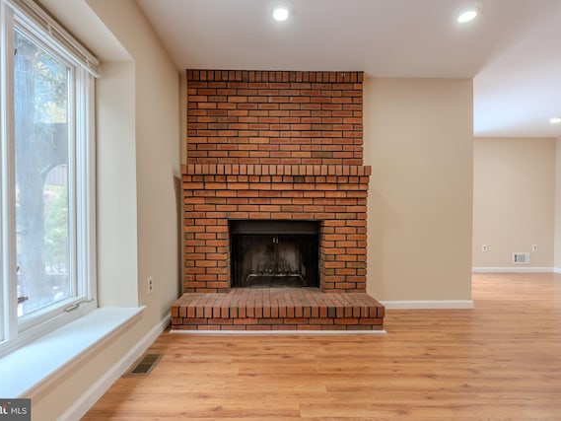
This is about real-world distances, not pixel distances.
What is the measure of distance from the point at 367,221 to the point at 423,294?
36.7 inches

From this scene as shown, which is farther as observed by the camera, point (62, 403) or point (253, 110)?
point (253, 110)

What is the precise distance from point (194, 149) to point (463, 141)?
2.66 metres

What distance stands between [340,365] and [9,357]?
1654 mm

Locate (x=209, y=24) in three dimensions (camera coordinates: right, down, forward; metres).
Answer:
(-0.50, -1.32, 2.05)

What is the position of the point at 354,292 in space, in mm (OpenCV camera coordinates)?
(698, 773, 2748)

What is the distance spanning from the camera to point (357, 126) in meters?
2.84

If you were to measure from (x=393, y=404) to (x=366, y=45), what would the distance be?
246cm

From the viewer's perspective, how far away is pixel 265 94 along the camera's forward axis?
2.77 metres

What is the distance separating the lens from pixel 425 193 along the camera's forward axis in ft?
9.58

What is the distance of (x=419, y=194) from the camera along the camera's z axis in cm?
292

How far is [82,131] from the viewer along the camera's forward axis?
1.72 meters

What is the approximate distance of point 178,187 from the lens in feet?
8.97

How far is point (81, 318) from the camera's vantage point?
64.2 inches

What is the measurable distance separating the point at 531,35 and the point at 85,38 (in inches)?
120

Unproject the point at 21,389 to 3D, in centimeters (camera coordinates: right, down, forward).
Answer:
(-87, 60, 97)

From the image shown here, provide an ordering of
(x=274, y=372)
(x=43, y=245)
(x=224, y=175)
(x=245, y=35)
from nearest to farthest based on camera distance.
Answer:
1. (x=43, y=245)
2. (x=274, y=372)
3. (x=245, y=35)
4. (x=224, y=175)

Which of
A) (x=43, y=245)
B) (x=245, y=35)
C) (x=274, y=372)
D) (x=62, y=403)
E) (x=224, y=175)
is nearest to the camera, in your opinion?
(x=62, y=403)

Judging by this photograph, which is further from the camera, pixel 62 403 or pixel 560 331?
pixel 560 331

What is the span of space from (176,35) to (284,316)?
233 cm

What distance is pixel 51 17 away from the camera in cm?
143

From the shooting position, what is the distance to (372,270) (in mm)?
2897

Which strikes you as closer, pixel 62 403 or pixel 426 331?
pixel 62 403
